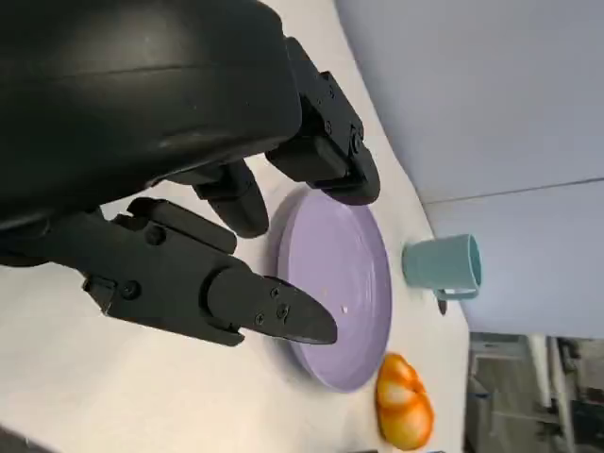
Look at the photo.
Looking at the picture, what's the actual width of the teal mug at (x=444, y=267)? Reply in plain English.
Side to side, the width of the teal mug at (x=444, y=267) is about 11.1cm.

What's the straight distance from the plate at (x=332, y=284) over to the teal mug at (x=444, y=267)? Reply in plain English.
The 3D distance between the plate at (x=332, y=284) and the teal mug at (x=444, y=267) comes to 21.0cm.

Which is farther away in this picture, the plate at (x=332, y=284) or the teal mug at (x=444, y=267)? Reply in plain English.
In this photo, of the plate at (x=332, y=284) and the teal mug at (x=444, y=267), the more distant one is the teal mug.

